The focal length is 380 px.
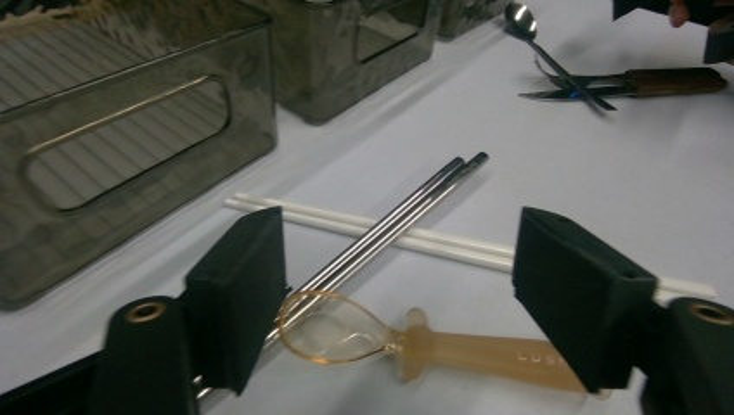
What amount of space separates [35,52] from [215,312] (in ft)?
1.061

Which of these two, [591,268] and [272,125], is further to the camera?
[272,125]

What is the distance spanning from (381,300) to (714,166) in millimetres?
270

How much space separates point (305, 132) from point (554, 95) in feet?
0.687

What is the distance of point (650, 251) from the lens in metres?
0.207

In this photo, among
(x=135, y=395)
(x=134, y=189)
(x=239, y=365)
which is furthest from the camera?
(x=134, y=189)

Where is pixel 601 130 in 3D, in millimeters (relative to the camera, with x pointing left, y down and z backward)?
(-179, -59, -286)

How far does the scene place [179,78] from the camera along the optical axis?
152mm

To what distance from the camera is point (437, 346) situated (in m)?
0.151

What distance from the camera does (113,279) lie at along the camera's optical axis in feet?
0.538

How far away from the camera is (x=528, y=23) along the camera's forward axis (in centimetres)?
37.3

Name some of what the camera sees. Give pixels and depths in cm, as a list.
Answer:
- amber plastic spoon [450,344]: 15.1 cm

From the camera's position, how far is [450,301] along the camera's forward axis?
0.174m

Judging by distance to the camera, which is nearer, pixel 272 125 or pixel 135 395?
pixel 135 395

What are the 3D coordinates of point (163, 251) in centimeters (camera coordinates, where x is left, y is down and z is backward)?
(9.6, 2.1, -17.6)

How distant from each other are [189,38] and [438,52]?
0.697 feet

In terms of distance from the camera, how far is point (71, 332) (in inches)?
5.80

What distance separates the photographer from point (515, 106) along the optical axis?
0.970 ft
